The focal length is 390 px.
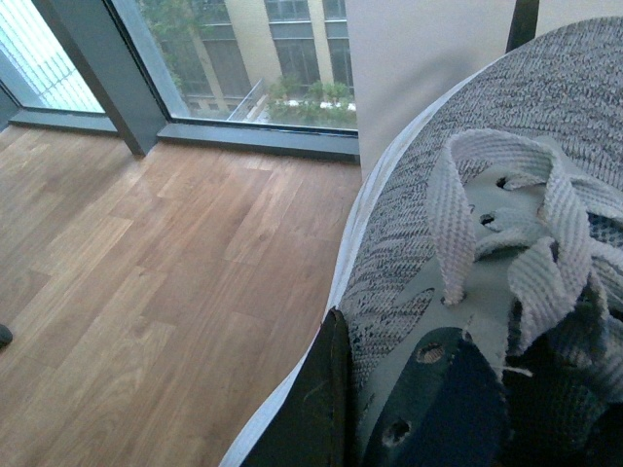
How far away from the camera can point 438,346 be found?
6.7cm

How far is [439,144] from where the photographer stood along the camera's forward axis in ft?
0.428

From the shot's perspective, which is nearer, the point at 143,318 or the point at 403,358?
the point at 403,358

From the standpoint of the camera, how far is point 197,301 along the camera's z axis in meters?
0.951

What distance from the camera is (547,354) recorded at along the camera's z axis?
7.0cm

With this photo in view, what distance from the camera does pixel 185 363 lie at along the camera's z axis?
0.851 m

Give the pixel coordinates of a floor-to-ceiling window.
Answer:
(244, 58)

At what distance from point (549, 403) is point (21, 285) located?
4.462 ft

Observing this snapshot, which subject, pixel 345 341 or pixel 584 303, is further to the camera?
pixel 345 341

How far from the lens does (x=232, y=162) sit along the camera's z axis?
51.73 inches

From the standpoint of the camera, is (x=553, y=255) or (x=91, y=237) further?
(x=91, y=237)

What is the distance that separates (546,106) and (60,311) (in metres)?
1.182

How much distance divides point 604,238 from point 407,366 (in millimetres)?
45

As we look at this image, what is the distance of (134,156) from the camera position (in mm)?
1461

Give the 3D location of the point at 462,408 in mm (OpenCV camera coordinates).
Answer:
(23, 26, 58)

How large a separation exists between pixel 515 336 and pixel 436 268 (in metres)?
0.021

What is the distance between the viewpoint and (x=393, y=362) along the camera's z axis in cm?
7.5

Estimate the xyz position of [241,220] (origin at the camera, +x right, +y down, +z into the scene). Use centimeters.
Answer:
(-19.8, -5.4, 111.2)
